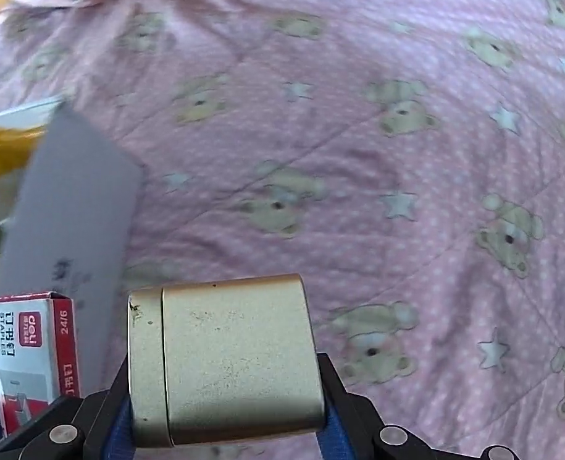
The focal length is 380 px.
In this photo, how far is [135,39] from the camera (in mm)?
366

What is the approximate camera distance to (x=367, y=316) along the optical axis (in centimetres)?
25.1

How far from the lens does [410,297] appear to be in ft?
0.82

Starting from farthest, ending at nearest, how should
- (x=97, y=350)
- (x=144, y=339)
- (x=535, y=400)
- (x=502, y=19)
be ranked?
(x=502, y=19) → (x=97, y=350) → (x=535, y=400) → (x=144, y=339)

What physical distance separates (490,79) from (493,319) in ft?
0.66

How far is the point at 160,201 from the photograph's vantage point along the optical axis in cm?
31.1

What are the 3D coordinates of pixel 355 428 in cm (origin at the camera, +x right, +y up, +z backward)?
(1.9, -4.6, -8.1)

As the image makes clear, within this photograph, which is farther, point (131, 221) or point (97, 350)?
point (131, 221)

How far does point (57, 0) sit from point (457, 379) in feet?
2.01

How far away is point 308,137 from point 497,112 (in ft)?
0.54

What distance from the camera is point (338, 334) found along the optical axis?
0.25 meters

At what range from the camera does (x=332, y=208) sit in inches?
11.01

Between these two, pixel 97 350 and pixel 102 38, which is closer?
pixel 97 350

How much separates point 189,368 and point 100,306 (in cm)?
21.3

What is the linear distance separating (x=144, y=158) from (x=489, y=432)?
0.36m

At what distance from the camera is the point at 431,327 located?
239 millimetres

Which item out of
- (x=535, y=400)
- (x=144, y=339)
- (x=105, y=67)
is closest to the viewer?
(x=144, y=339)

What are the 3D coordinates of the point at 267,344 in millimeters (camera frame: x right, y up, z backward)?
(-4, -30, -97)

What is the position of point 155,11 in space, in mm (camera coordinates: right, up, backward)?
(-134, 254, -367)

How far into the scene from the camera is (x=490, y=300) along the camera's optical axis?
0.775 ft

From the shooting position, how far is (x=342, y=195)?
28.1 cm

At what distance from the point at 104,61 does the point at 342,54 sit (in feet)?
0.84

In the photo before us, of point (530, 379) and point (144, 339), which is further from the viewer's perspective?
point (530, 379)
